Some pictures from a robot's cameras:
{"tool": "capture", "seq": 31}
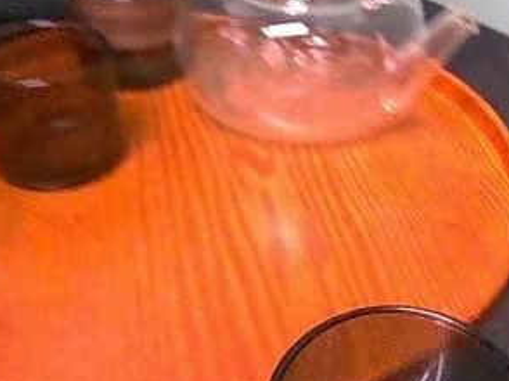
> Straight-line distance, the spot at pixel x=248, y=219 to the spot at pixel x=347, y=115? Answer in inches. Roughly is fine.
roughly 3 in
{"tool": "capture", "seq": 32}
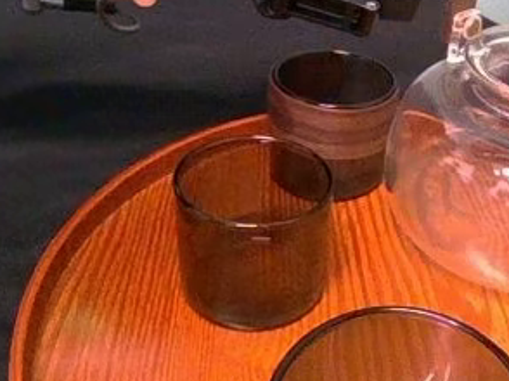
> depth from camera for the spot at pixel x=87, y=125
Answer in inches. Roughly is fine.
roughly 18 in
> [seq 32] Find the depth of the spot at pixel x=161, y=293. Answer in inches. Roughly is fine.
roughly 12 in
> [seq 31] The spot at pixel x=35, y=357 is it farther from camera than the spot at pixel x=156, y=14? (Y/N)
N
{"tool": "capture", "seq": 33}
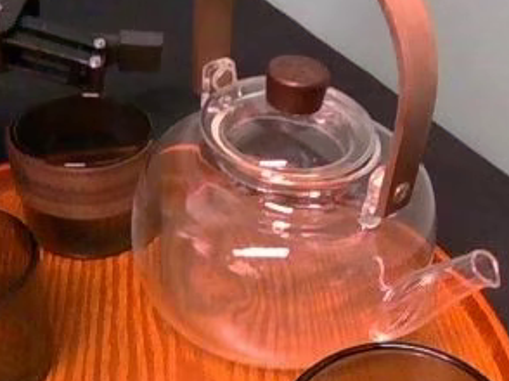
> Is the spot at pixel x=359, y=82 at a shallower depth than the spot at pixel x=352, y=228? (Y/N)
N
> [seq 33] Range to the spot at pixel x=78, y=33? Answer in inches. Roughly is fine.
roughly 12 in
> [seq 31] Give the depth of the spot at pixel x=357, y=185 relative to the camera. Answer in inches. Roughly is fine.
roughly 14 in
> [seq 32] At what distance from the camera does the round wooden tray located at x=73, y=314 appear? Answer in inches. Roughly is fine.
roughly 12 in
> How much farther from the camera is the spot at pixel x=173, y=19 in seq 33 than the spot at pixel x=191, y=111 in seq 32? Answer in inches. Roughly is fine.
7 in
